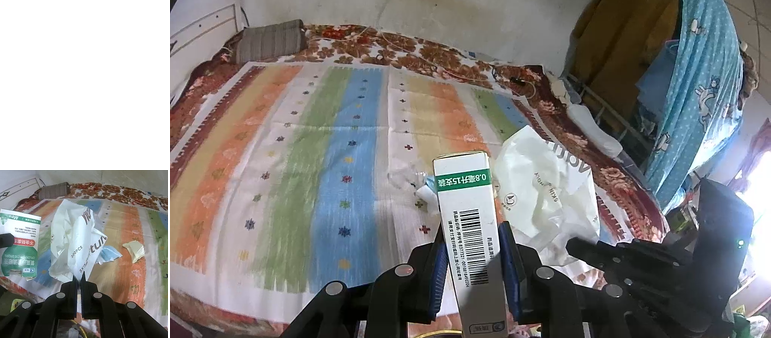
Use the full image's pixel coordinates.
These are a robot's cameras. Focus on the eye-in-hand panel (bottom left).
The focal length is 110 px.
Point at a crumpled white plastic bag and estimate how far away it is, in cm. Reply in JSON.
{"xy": [77, 240], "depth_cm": 11.0}
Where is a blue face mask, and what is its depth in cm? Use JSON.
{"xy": [110, 255], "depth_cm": 41.5}
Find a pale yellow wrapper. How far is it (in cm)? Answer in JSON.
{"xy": [135, 249], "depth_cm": 38.1}
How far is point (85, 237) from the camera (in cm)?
11.3
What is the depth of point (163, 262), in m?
0.367
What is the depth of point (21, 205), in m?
1.047
